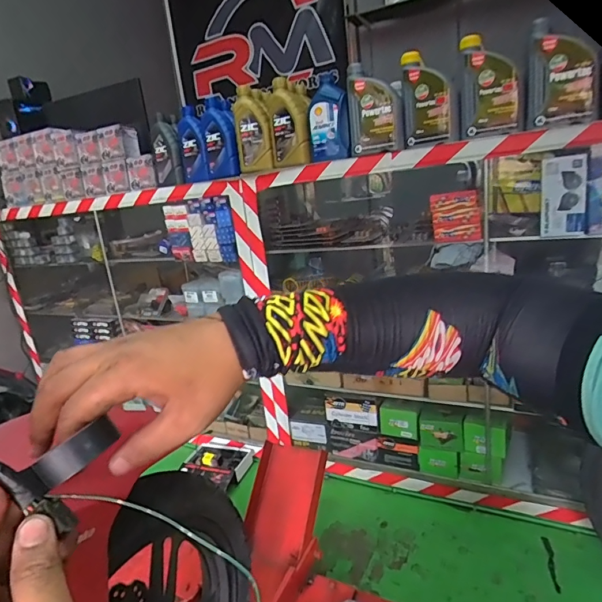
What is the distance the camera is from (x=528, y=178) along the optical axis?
2022 millimetres

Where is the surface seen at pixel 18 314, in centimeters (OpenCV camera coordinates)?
(-139.1, 6.7, 208.2)

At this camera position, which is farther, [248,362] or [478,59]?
[478,59]

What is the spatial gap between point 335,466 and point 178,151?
119.6cm

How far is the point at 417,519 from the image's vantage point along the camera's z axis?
1248mm

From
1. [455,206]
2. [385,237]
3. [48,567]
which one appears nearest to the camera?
[48,567]

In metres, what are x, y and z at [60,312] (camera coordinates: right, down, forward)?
(-1.160, 0.054, 2.045)

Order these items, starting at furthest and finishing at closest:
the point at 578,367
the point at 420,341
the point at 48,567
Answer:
the point at 420,341 → the point at 578,367 → the point at 48,567

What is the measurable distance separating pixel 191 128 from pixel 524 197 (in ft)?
5.335

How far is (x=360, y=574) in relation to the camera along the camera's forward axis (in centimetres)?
114.8

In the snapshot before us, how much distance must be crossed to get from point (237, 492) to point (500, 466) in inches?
33.07

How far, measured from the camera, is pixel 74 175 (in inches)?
64.79

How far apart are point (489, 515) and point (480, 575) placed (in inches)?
8.35

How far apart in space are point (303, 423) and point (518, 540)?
0.706m

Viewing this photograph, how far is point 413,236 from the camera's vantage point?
1247 millimetres

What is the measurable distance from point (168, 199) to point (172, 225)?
0.091 metres

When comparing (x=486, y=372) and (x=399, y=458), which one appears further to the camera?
(x=399, y=458)

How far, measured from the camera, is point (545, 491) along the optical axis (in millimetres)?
1196

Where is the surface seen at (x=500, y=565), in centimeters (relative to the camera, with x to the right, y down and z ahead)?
(50.4, 67.0, 107.1)

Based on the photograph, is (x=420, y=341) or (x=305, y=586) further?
(x=305, y=586)

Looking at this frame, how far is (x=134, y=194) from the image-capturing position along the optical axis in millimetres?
1538

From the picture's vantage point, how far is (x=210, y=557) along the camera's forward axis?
699mm

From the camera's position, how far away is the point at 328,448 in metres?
1.449
